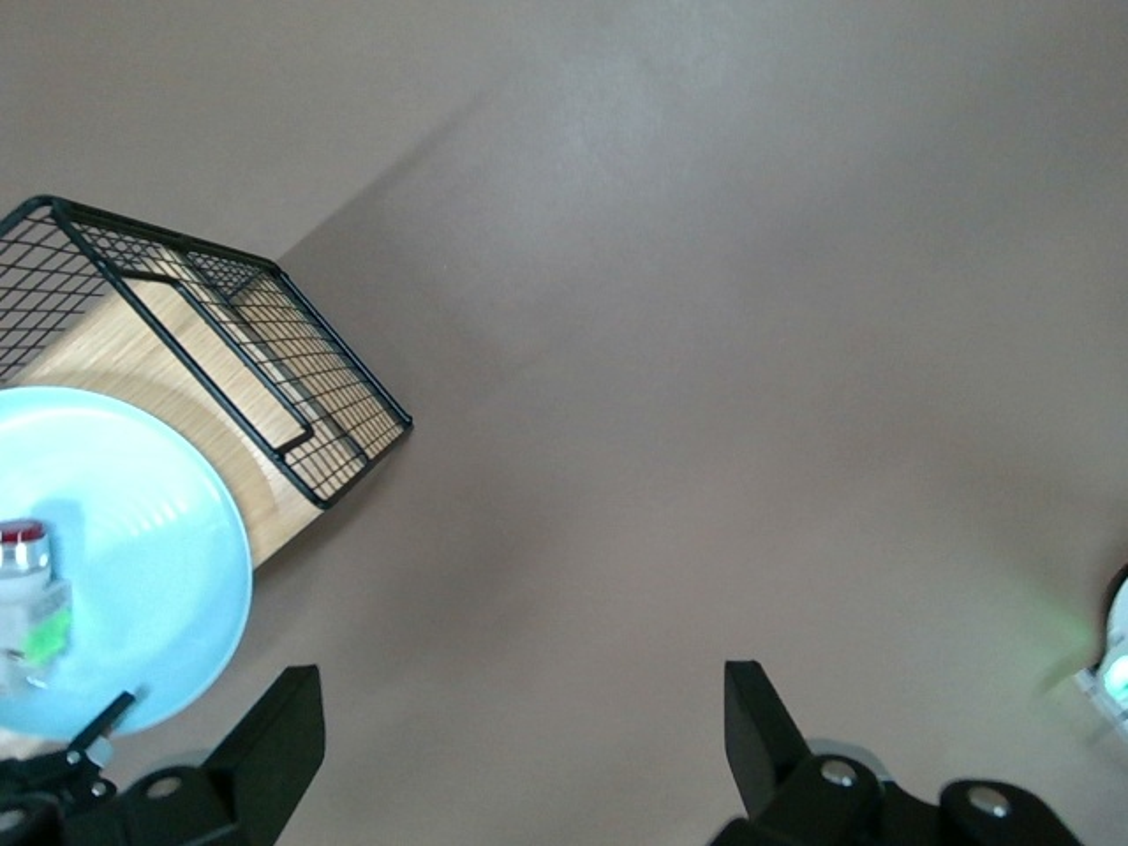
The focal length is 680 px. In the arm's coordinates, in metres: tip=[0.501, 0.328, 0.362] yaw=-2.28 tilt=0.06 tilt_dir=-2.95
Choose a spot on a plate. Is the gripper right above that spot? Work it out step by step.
Plate: pixel (152, 529)
Spot straight below the gripper: (528, 432)
Error right in the picture ~ -0.195 m
Error up in the picture ~ -0.021 m
Picture right, in the arm's axes = (cos(yaw), sin(yaw)) = (cos(-2.28), sin(-2.28)) = (-0.651, -0.759)
Picture up, in the arm's axes = (-sin(yaw), cos(yaw)) = (0.759, -0.651)
Move = error right * picture right + error up * picture up = -0.195 * (-0.651, -0.759) + (-0.021) * (0.759, -0.651) = (0.111, 0.162) m
Goal = tip + move = (0.501, 0.328) + (0.111, 0.162) = (0.612, 0.490) m
Distance to move = sqrt(0.111**2 + 0.162**2) = 0.196 m
Lined up (within 0.02 m)? 0.196 >= 0.02, so no
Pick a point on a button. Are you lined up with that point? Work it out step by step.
Button: pixel (25, 582)
Spot straight below the gripper: (528, 432)
Error right in the picture ~ -0.255 m
Error up in the picture ~ -0.044 m
Picture right, in the arm's axes = (cos(yaw), sin(yaw)) = (cos(-2.28), sin(-2.28)) = (-0.651, -0.759)
Picture up, in the arm's axes = (-sin(yaw), cos(yaw)) = (0.759, -0.651)
Move = error right * picture right + error up * picture up = -0.255 * (-0.651, -0.759) + (-0.044) * (0.759, -0.651) = (0.133, 0.222) m
Goal = tip + move = (0.501, 0.328) + (0.133, 0.222) = (0.634, 0.550) m
Distance to move = sqrt(0.133**2 + 0.222**2) = 0.259 m
Lined up (within 0.02 m)? 0.259 >= 0.02, so no
